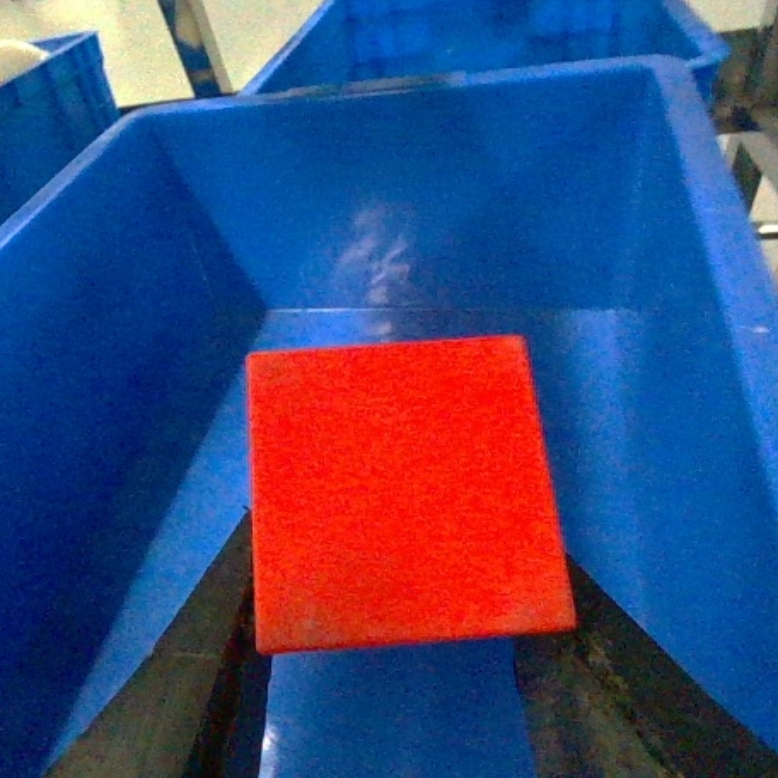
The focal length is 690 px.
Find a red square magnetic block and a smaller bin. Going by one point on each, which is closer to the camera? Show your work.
Red square magnetic block: at (405, 512), depth ≈ 7.4 cm
Smaller bin: at (545, 11), depth ≈ 75.1 cm
Comparison: 7.4 < 75.1
Closer: red square magnetic block
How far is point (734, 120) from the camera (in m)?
0.756
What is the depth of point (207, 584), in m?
0.073
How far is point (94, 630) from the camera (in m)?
0.369
